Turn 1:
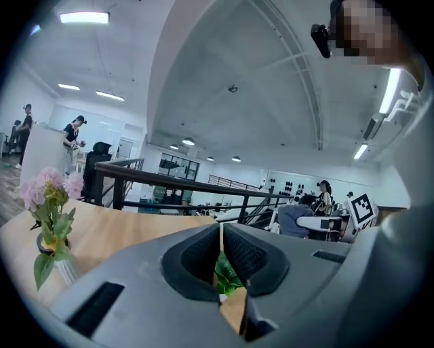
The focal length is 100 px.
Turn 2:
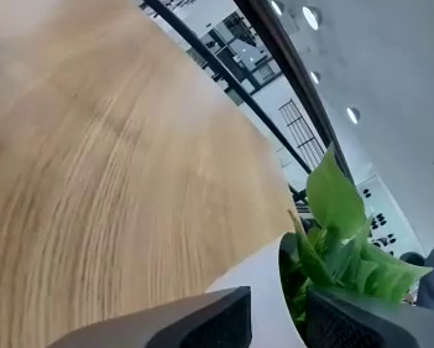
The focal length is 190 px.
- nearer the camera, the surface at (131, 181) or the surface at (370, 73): surface at (131, 181)
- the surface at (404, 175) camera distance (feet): 11.1
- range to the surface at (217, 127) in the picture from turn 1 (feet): 15.3
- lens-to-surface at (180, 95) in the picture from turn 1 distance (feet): 9.2
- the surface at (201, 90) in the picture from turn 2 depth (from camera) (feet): 1.5
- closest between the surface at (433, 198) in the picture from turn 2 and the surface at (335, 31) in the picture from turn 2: surface at (433, 198) in the picture from turn 2
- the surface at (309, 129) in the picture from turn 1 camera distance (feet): 9.2
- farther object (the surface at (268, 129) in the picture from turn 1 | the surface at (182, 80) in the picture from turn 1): surface at (268, 129) in the picture from turn 1
